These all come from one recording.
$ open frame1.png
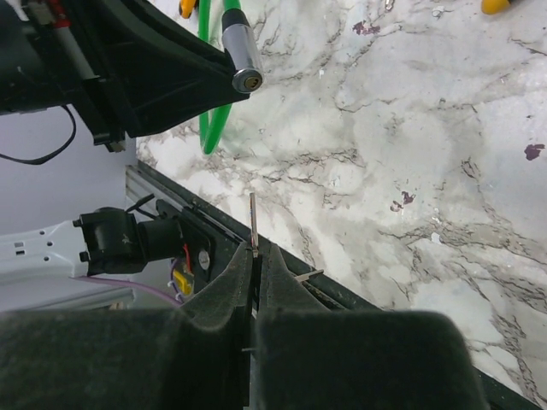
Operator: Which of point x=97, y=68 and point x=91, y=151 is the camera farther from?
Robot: point x=91, y=151
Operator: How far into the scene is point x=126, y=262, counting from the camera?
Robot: 446 millimetres
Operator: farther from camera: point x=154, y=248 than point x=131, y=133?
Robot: yes
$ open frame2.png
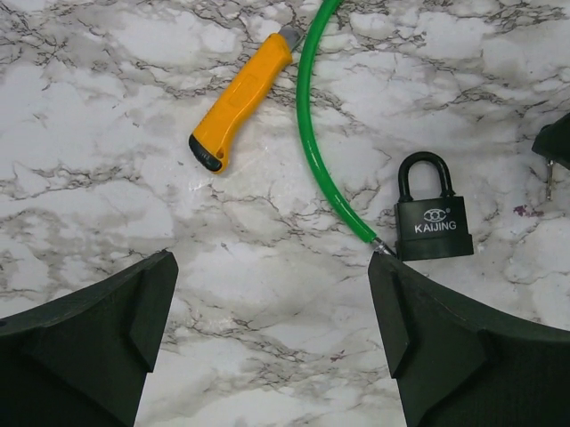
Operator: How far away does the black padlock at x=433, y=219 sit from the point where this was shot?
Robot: 272 millimetres
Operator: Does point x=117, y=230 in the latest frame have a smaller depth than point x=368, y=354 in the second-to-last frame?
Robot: no
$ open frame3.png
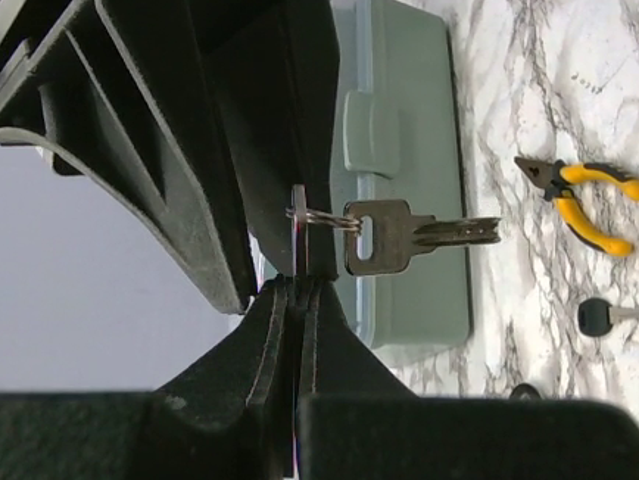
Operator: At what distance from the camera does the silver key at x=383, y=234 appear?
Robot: 140 millimetres
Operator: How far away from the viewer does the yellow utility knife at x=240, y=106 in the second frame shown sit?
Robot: 287 millimetres
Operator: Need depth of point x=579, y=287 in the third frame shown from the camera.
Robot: 417 millimetres
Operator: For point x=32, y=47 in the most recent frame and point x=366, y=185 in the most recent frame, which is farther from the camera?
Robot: point x=366, y=185 in the most recent frame
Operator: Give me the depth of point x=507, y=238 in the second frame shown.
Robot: 295 millimetres
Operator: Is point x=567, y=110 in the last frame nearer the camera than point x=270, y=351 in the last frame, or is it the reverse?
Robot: point x=270, y=351 in the last frame
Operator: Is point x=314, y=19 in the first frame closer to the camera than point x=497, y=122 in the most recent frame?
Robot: yes
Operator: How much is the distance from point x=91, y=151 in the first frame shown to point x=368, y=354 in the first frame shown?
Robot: 768 millimetres
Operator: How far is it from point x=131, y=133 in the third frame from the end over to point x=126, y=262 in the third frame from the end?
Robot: 283 millimetres
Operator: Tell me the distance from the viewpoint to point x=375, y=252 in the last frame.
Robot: 140 millimetres
